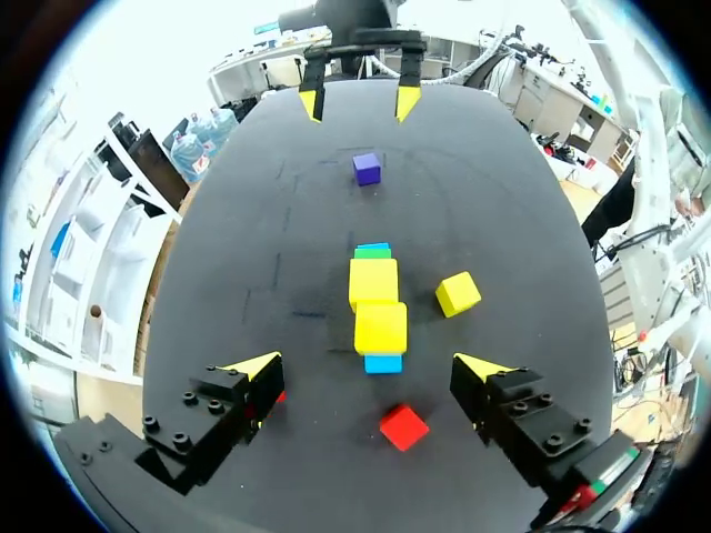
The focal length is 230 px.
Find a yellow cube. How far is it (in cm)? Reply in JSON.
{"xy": [458, 293], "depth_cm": 20.4}
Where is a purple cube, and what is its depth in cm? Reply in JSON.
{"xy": [367, 166], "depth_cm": 28.0}
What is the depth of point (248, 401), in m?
0.065
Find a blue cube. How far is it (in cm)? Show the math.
Pixel: (376, 363)
Opposite edges: (364, 364), (401, 364)
Apparent span = 401 − 364 = 37 px
Real span ≈ 3.0 cm
Distance from the camera = focal length × real span / apparent span = 230 × 3.0 / 37 = 18.6 cm
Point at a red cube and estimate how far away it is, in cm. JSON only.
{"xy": [403, 428], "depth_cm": 15.8}
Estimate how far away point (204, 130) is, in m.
1.305
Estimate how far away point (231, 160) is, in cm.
36.3
